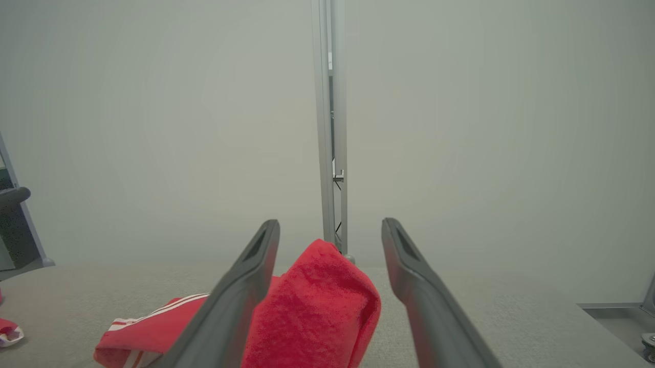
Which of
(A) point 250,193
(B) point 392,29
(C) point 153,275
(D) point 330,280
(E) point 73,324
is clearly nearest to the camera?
(D) point 330,280

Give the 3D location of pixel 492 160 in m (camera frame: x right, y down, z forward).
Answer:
(0.404, -0.056, 0.610)

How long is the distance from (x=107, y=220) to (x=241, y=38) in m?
0.64

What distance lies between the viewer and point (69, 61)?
0.60 m

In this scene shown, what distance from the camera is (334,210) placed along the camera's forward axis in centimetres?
70.8

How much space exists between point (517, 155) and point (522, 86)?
0.16 meters

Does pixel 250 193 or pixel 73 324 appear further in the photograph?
pixel 250 193

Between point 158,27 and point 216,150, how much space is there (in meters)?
0.31

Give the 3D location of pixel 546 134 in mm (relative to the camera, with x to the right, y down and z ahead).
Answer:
(519, -115, 579)

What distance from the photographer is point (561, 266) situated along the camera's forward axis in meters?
0.66

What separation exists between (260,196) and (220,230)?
0.16m

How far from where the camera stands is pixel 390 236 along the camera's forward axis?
0.309 ft

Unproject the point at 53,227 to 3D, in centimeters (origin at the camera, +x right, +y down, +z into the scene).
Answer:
(-82.6, 13.4, 73.2)

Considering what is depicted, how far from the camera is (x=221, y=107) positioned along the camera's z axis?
2.075ft

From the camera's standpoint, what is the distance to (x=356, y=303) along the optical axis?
0.17 meters

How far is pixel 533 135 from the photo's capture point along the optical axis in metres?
0.58

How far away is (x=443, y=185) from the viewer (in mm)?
640

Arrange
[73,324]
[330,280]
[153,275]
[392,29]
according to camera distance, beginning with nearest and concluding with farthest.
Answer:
[330,280], [73,324], [153,275], [392,29]

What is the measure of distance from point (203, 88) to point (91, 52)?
0.29 m

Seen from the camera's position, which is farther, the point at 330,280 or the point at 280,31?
the point at 280,31

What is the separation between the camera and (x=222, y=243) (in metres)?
0.73

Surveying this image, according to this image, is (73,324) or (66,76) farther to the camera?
(66,76)

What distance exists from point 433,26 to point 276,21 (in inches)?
13.96
